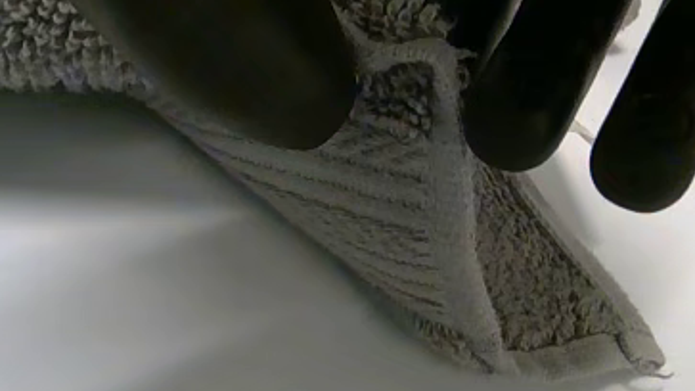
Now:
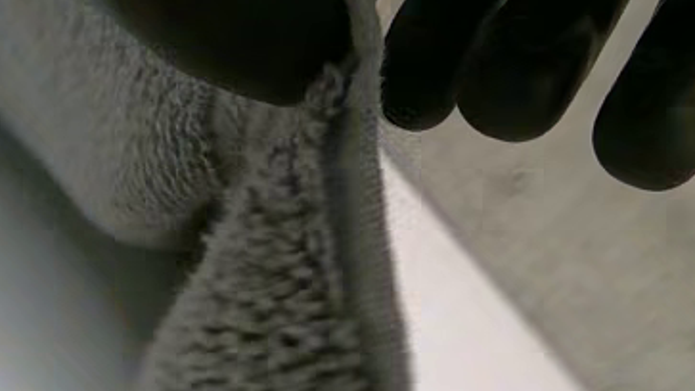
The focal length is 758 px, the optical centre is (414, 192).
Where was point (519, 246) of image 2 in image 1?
out of view
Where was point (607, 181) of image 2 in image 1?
out of view
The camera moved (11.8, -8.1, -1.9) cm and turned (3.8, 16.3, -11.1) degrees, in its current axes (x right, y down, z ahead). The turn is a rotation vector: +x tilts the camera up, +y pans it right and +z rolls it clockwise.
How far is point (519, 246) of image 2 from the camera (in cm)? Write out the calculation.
In image 1: out of view, so can't triangulate
Depth by eye ≈ 66.3 cm
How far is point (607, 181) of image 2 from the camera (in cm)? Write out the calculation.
In image 1: out of view, so can't triangulate
Depth by eye ≈ 62.7 cm
